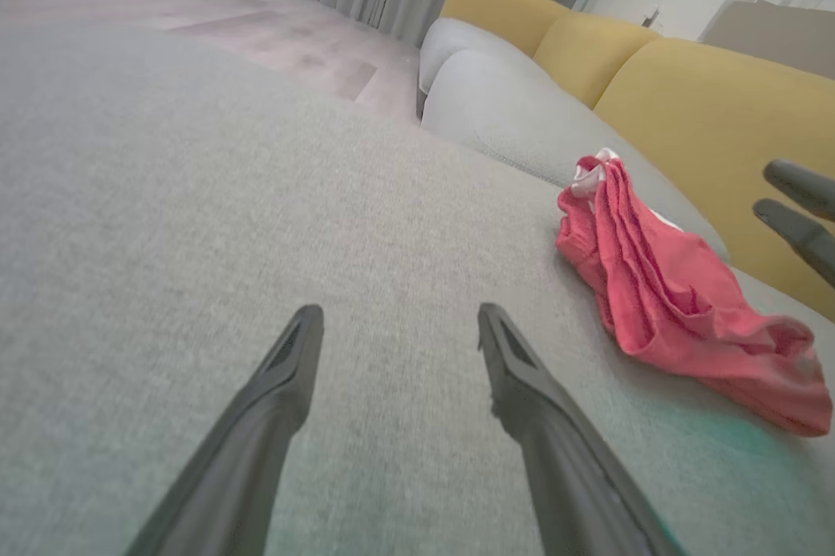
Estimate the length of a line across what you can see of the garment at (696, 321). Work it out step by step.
True span ≈ 20.5 cm
Edge pixels: (559, 198), (822, 434)
Span in the image = sqrt((822 - 559)^2 + (434 - 198)^2) = 353 px
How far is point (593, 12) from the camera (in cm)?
259.1
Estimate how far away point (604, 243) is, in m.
0.230
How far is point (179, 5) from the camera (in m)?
1.696
